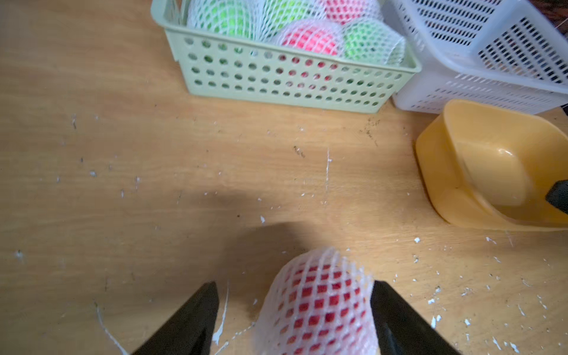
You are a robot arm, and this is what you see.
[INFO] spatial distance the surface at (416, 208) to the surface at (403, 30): 22 centimetres
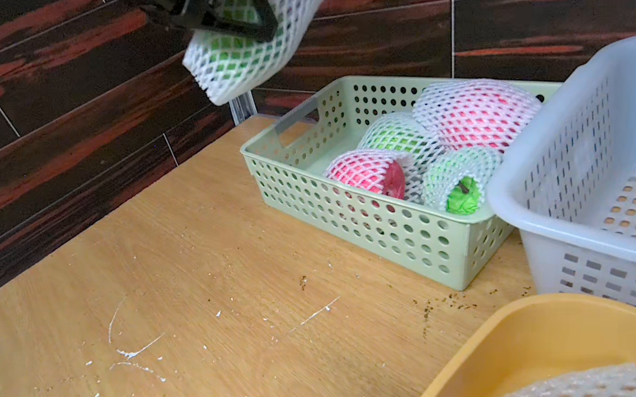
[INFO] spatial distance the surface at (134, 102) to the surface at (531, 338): 69 centimetres
